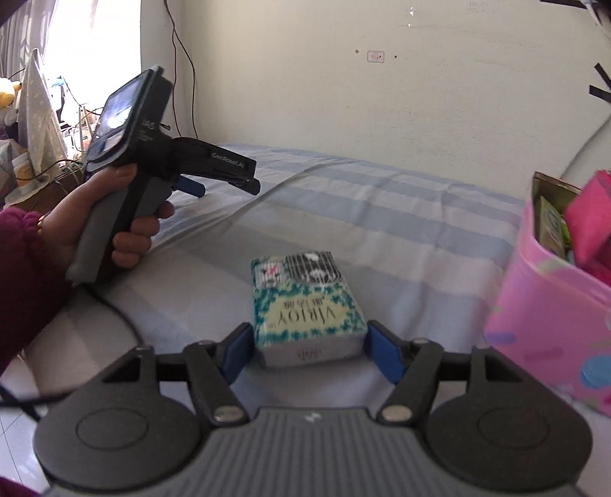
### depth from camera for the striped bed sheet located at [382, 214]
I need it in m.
about 0.274 metres

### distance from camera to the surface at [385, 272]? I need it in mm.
about 190 millimetres

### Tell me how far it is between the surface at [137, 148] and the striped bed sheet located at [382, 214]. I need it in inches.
about 8.9 inches

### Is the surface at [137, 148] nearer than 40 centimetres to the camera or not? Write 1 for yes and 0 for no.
1

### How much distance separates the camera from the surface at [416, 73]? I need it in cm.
about 41.4 centimetres

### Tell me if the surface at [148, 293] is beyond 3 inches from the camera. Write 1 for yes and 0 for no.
1

